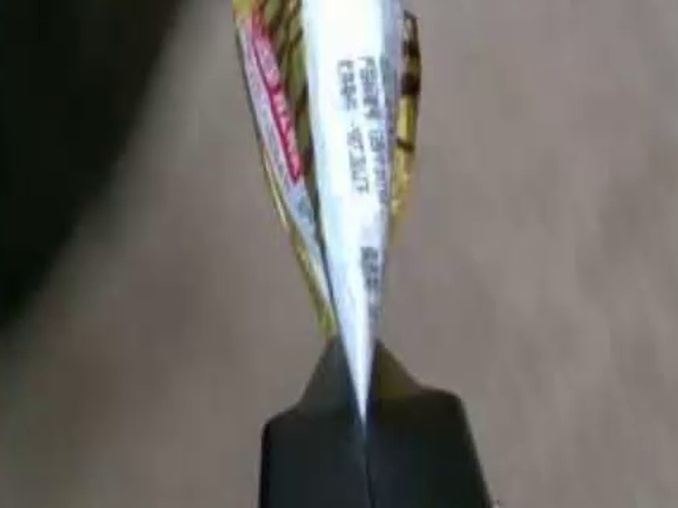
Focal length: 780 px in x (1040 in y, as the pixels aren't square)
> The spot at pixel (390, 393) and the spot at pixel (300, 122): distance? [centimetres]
The distance is about 3.5 cm.
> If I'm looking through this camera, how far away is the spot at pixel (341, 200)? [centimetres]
Looks like 11.9 cm.
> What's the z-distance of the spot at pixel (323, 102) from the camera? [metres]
Maybe 0.120 m.
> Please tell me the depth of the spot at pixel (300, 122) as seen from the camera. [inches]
That's 4.9 in.
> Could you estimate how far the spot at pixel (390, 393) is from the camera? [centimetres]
About 12.1 cm.
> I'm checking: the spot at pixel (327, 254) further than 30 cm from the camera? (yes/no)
no
